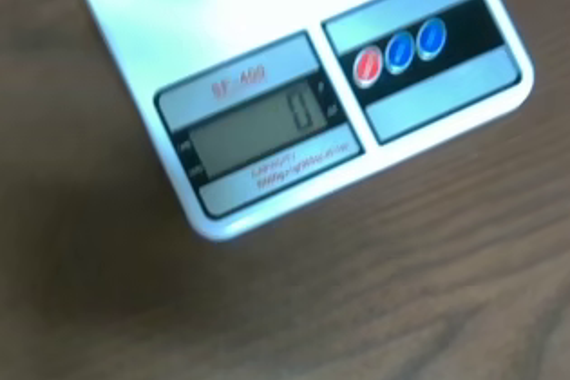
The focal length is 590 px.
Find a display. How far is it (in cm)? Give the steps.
Location: (263, 127)
Edges: (198, 156), (318, 101)
Span in pixels = sqrt((318 - 198)**2 + (156 - 101)**2) = 132 px
Physical span ~ 5.2 cm
Depth = focal length * physical span / span in pixels = 590 * 5.2 / 132 = 23.2 cm
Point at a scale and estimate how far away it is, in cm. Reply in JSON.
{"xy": [315, 55], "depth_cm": 23.2}
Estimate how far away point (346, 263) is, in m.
0.236
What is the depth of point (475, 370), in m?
0.228
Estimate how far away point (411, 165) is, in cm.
24.3
